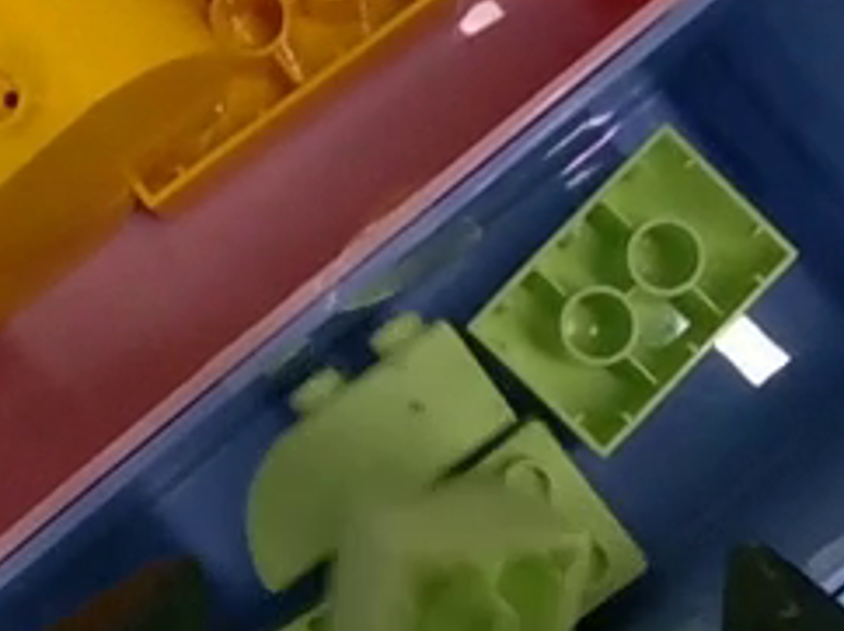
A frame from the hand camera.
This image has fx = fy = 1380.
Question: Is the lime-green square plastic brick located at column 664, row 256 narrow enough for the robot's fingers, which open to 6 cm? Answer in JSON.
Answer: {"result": true}

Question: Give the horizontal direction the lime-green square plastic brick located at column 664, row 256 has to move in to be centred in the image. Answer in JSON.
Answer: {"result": "left"}

